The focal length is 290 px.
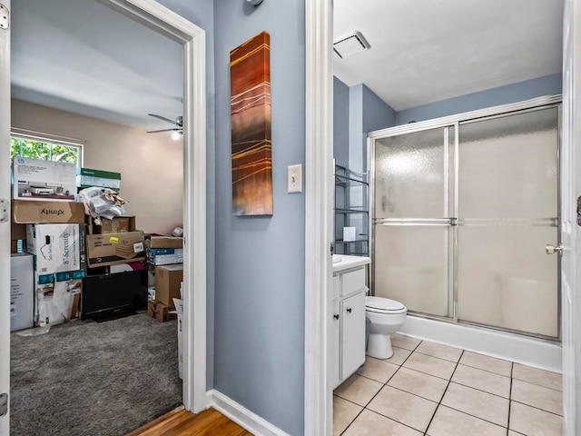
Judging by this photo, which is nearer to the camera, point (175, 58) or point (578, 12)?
point (578, 12)

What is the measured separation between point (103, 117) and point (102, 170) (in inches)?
27.8

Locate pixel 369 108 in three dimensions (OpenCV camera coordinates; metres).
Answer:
(0.84, -1.17, 3.09)

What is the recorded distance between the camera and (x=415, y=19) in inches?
80.4

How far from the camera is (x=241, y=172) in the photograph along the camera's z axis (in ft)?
4.94

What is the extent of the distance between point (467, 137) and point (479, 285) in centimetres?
134

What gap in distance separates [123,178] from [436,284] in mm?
4173

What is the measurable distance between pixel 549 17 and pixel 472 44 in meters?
0.46

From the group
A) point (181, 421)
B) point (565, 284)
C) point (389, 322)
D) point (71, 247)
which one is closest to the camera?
point (565, 284)

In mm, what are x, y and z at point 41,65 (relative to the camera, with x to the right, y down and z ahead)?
(-2314, -1412, 2688)

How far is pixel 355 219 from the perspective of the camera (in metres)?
3.06

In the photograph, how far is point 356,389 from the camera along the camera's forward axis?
1.88 meters

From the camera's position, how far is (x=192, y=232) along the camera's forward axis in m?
1.56

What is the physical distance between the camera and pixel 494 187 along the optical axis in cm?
251

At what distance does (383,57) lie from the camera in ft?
8.20

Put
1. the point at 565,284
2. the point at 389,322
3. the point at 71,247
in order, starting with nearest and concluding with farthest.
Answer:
the point at 565,284 < the point at 389,322 < the point at 71,247

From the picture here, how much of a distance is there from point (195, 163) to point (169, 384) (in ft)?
4.71

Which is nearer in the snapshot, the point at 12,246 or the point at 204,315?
the point at 204,315

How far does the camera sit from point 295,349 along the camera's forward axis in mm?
1323

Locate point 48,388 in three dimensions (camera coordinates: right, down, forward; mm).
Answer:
(-1557, 1095, 1862)

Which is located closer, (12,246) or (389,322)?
(389,322)

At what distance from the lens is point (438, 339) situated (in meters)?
2.66

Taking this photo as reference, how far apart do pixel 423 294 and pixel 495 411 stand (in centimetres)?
121
